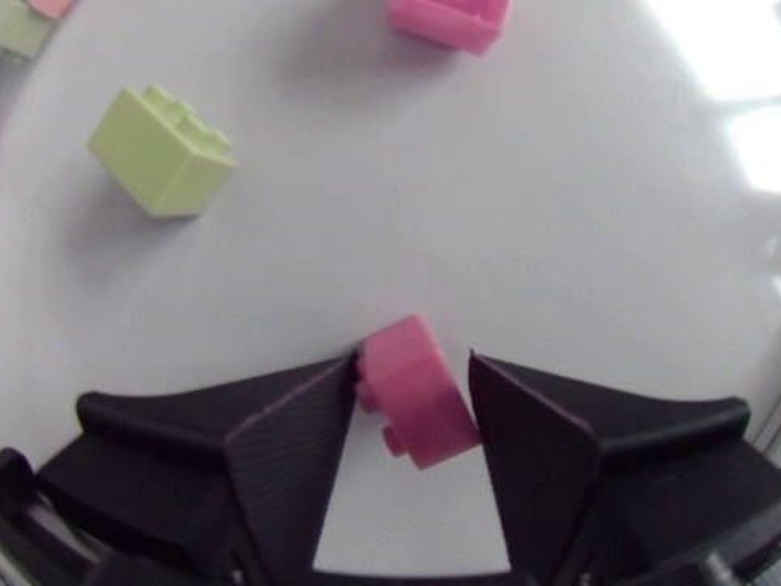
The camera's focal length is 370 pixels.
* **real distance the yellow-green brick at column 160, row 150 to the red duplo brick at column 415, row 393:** 8.7 centimeters
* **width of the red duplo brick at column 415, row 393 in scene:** 2.2 centimeters
